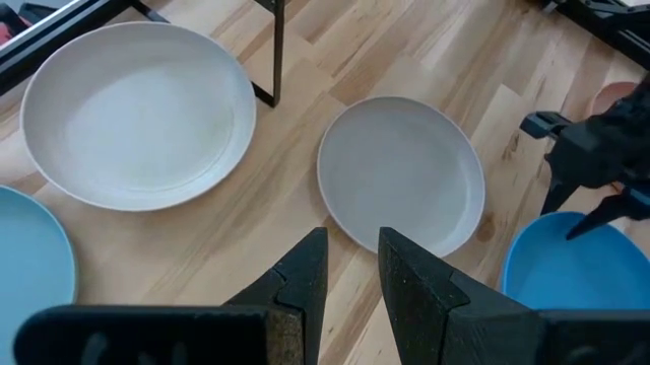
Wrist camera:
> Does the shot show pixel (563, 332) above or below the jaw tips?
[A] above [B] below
[B]
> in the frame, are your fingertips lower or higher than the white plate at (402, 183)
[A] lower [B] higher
[A]
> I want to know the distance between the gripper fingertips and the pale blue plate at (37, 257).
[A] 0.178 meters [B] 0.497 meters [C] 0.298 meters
[C]
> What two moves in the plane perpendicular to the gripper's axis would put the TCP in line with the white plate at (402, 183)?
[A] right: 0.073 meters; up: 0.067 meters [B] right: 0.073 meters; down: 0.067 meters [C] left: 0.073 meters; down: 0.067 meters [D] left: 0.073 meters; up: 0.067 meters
[B]
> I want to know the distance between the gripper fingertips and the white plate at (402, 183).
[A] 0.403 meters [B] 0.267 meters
[B]
